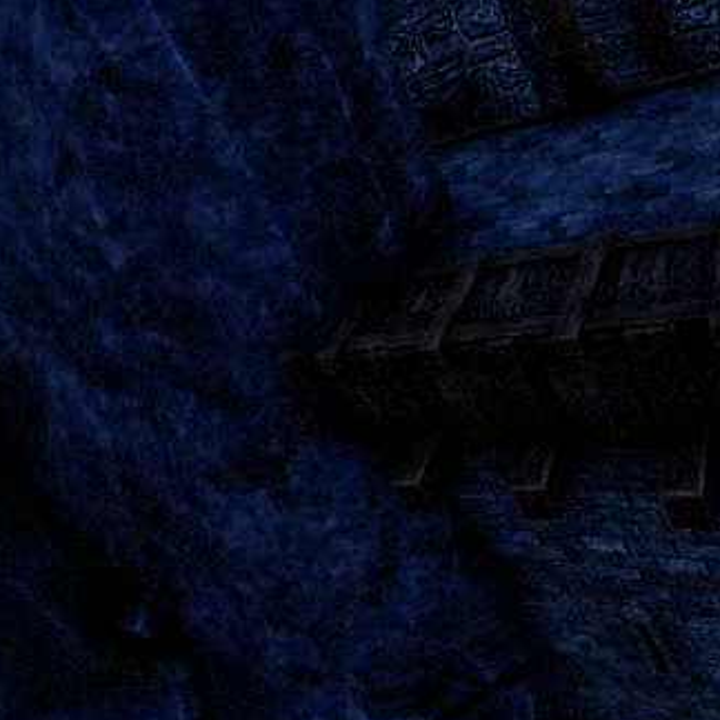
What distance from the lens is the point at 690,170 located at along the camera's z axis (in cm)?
509

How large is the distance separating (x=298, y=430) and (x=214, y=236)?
5.85 feet

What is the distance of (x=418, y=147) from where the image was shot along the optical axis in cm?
617

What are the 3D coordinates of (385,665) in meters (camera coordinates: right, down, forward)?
(0.29, 2.69, 6.97)

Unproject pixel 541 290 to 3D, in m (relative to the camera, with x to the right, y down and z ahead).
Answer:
(1.28, -0.50, 4.85)

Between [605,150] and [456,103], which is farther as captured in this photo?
[456,103]

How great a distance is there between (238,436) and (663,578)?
3671mm

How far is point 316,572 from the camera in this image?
671 cm

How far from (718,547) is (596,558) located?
1053 millimetres

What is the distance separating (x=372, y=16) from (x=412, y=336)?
299 cm

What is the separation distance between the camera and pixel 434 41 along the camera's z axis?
29.2 feet

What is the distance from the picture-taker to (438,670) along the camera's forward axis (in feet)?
23.6

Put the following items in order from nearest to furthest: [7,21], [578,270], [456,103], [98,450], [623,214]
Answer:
1. [578,270]
2. [623,214]
3. [7,21]
4. [98,450]
5. [456,103]

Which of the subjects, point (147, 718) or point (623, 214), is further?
point (147, 718)

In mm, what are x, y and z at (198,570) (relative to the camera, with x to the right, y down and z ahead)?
(-1404, 1832, 7095)

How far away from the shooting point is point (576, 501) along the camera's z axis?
18.1ft

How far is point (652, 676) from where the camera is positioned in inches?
268

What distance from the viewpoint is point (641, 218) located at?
4.92 metres

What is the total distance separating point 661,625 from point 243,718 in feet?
13.1

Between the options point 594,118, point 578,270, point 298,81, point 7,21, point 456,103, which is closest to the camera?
point 578,270

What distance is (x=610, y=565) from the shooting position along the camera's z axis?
590 centimetres

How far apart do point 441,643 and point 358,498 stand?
164 centimetres
